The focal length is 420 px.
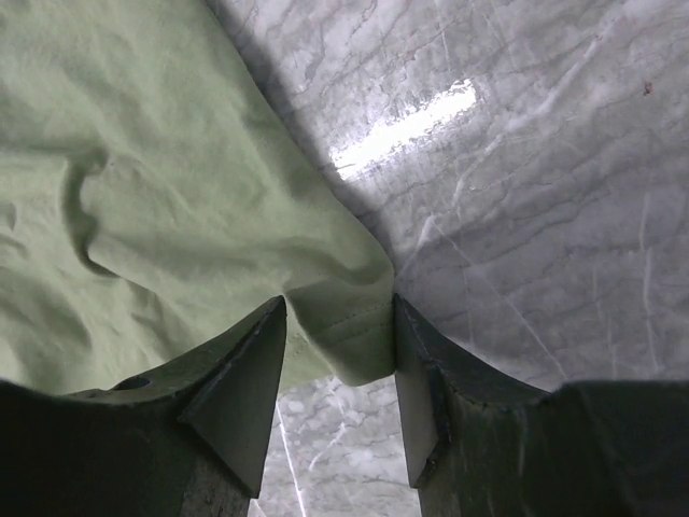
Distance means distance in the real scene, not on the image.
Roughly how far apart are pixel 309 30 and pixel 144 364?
18.5 centimetres

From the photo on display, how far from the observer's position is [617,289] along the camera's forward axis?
113 millimetres

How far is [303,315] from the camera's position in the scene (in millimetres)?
157

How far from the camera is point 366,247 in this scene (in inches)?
5.70

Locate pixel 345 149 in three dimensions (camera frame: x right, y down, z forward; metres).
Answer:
(-0.003, -0.035, 0.140)

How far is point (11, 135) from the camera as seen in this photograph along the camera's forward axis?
0.221 metres

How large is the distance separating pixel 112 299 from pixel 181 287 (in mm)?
59

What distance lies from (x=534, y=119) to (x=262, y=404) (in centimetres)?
10.4

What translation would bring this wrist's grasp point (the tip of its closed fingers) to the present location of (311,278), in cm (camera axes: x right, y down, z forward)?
(-1.0, -1.0, 0.6)

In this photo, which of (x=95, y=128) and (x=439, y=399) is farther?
(x=95, y=128)

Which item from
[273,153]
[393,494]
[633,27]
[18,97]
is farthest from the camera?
[18,97]

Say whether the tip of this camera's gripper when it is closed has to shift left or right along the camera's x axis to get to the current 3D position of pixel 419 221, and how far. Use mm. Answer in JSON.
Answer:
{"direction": "right", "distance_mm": 26}

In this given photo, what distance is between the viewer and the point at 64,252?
0.220 meters

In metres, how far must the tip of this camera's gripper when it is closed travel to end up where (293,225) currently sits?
0.034

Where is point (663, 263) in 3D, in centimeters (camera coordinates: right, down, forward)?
(7.8, 0.2, 10.6)

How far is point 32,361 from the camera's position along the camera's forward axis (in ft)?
0.885

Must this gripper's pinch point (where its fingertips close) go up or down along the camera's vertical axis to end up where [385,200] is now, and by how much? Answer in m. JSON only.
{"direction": "up", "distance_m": 0.037}

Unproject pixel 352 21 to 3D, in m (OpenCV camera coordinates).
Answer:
(0.000, -0.069, 0.124)

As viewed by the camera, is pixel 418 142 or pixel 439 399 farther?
pixel 418 142

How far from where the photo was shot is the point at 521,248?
0.401 ft

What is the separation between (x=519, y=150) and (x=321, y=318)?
87 mm

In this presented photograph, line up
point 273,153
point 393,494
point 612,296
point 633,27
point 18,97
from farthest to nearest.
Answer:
point 18,97 > point 393,494 > point 273,153 > point 612,296 > point 633,27

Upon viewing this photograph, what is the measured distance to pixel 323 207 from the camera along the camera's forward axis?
14.7cm

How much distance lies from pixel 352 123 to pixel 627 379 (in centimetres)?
11.2

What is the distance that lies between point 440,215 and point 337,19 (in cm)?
6.7

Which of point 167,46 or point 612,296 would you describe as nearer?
point 612,296

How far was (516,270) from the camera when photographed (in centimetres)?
12.5
